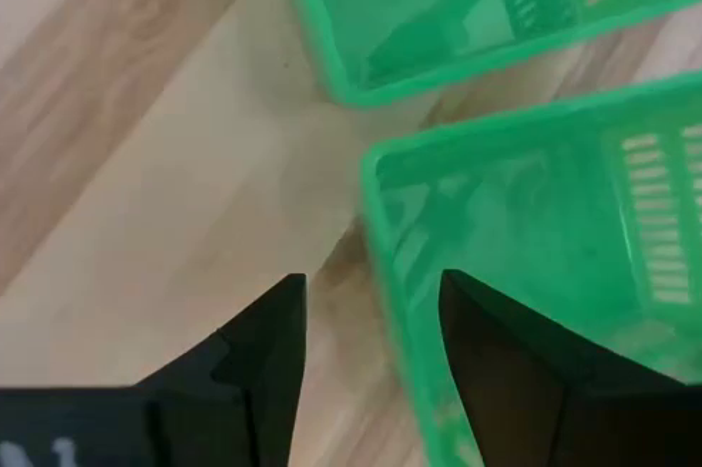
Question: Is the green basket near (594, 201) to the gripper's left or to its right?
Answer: right

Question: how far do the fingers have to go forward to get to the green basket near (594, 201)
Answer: Looks like 0.11 m.

